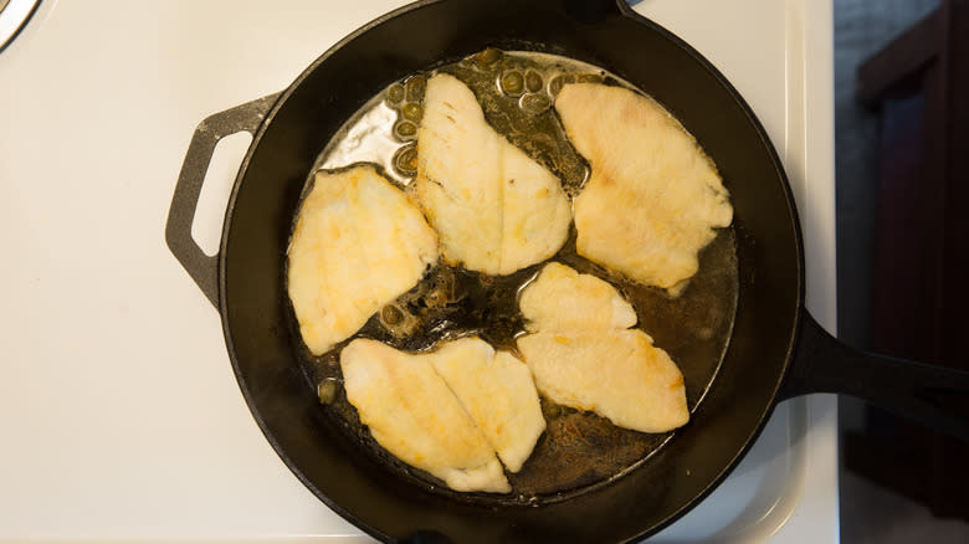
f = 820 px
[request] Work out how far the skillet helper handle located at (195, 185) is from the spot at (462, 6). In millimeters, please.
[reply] Around 166mm.
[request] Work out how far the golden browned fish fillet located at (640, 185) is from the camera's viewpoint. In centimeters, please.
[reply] Around 44.4cm.
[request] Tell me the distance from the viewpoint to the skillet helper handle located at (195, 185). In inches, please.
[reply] Around 16.5in.
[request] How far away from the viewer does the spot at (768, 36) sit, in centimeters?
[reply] Around 43.8cm.
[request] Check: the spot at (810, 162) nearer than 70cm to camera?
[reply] Yes.
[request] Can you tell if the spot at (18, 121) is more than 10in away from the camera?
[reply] Yes.
